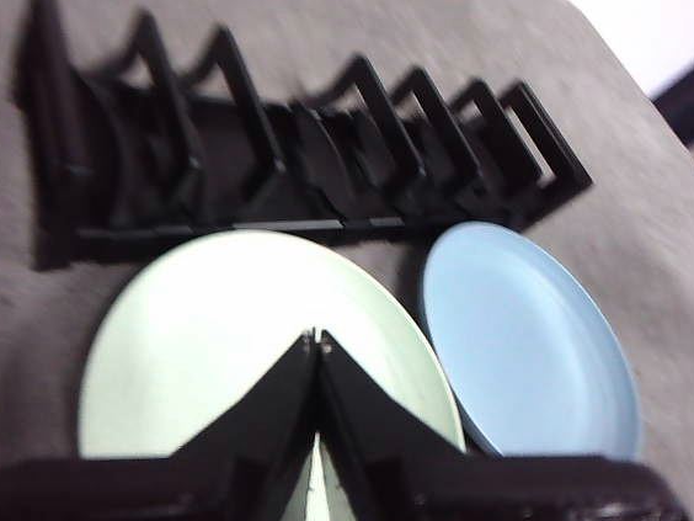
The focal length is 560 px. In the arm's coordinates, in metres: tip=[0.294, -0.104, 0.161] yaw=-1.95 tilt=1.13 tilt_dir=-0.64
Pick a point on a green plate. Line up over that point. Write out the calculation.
Green plate: pixel (246, 346)
Going straight down, the gripper lands at: (137, 511)
Error right in the image ≈ 0.041 m
Error up in the image ≈ 0.089 m
Image right, in the arm's axes = (cos(yaw), sin(yaw)) = (cos(-1.95), sin(-1.95)) = (-0.370, -0.929)
Image up, in the arm's axes = (-sin(yaw), cos(yaw)) = (0.929, -0.370)
Move = error right × image right + error up × image up = 0.041 × (-0.370, -0.929) + 0.089 × (0.929, -0.370) = (0.068, -0.071) m
New position = tip + move = (0.294, -0.104) + (0.068, -0.071) = (0.362, -0.175) m
Distance to move = √(0.068² + (-0.071)²) = 0.098 m
Lined up already (within 0.02 m)? 0.098 ≥ 0.02, so no
